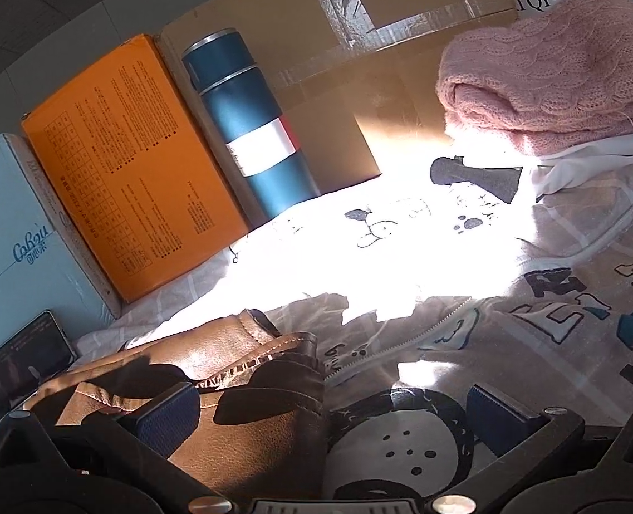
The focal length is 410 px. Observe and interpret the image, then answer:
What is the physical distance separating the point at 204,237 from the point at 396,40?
32.0 centimetres

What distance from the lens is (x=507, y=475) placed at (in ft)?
0.204

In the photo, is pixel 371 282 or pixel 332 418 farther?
pixel 371 282

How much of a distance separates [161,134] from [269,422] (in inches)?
15.40

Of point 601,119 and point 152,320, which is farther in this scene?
point 152,320

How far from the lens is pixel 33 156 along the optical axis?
1.370ft

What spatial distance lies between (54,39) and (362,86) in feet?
13.647

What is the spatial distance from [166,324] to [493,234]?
0.854 ft

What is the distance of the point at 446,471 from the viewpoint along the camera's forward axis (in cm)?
12.7

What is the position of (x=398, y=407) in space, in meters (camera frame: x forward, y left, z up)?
(0.164, -0.034, -0.063)

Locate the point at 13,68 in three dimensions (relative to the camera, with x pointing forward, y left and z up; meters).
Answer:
(2.978, 2.978, 1.917)

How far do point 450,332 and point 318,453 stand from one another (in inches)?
3.39

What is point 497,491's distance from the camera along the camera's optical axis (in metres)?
0.058

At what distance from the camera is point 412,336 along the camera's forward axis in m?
0.201

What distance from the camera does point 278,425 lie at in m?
0.142

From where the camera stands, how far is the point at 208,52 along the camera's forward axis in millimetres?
346

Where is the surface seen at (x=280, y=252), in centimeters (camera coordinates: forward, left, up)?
(35.1, 3.0, 0.4)

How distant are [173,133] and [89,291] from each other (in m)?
0.208

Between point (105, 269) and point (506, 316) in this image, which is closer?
point (506, 316)

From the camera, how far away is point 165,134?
1.439ft

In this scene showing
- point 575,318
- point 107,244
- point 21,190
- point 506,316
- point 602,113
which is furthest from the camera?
point 107,244

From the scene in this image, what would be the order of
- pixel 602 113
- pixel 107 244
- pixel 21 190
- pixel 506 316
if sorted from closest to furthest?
pixel 506 316, pixel 602 113, pixel 21 190, pixel 107 244

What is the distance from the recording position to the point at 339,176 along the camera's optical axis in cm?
48.7
